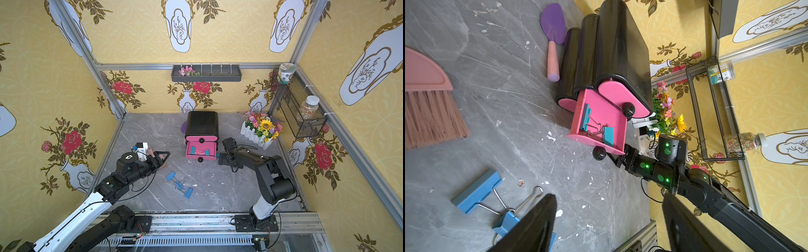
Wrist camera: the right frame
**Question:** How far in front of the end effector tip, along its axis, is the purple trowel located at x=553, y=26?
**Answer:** Approximately 0.356m.

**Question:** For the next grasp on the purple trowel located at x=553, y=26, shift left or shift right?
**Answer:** I'm going with left.

